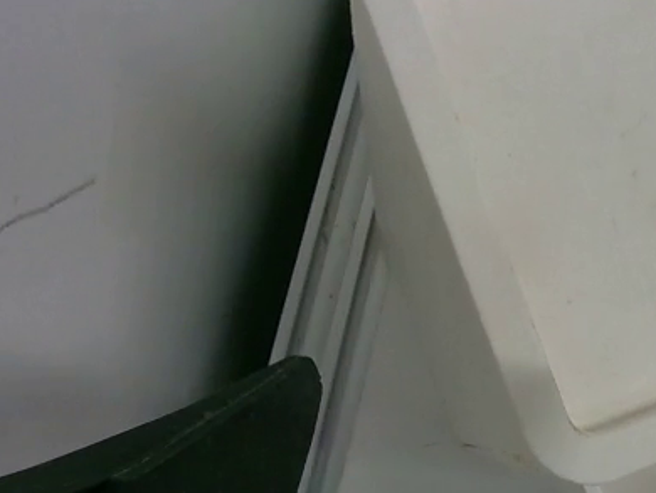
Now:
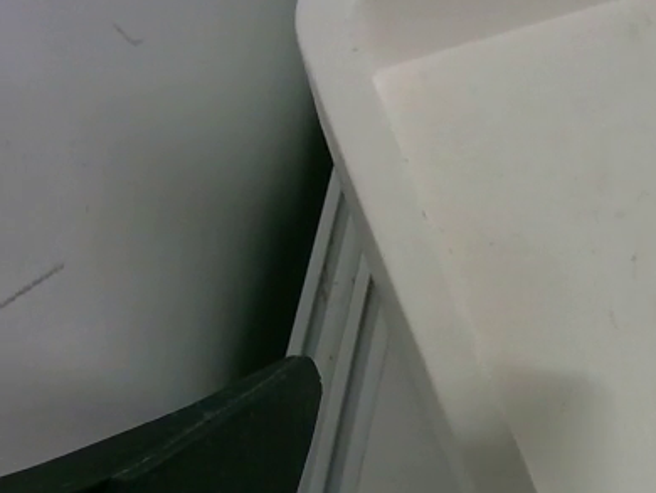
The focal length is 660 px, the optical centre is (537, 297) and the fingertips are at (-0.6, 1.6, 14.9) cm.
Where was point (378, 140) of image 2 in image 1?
[417, 51]
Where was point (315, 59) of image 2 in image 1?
out of view
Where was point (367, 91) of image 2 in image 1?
[410, 11]
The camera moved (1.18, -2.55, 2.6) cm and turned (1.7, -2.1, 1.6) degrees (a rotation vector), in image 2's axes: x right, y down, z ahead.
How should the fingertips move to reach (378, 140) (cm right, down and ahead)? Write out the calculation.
Same point in image 1: (417, 51)
Lens distortion: small
With the camera's turn undone = (417, 51) rotated by (-1.7, 2.1, -1.6) degrees = (437, 78)
Shift in y = 78 - 140 = -62 px
Pixels from centre = 78 - 297 = -219 px
Depth = (focal length × move down - pixels from centre × move ahead) / shift = (660 × (-2.55) - (-219) × 2.6) / (-62) = (-1683 - (-569.4)) / (-62) = -1113.6 / (-62) = 18.0 cm
Right of the camera = (x - centre x) × depth / focal length = (378 - 537) × 18.0 / 660 = -4.3 cm
Down from the camera = (y - centre y) × depth / focal length = (140 - 297) × 18.0 / 660 = -4.3 cm
Offset = (right, down, depth) - fingertips = (-4.3, -4.3, 18.0) - (-0.6, 1.6, 14.9) = (-3.7, -5.9, 3.1) cm
Between the fingers? no
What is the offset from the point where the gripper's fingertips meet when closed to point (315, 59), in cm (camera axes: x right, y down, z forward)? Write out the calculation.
Same point in image 1: out of view, so can't triangulate
Depth ≈ 17.0 cm
Right of the camera = (x - centre x) × depth / focal length = (315 - 537) × 17.0 / 660 = -5.7 cm
Down from the camera = (y - centre y) × depth / focal length = (59 - 297) × 17.0 / 660 = -6.1 cm
Offset = (right, down, depth) - fingertips = (-5.7, -6.1, 17.0) - (-0.6, 1.6, 14.9) = (-5.1, -7.7, 2.1) cm
Between the fingers? no
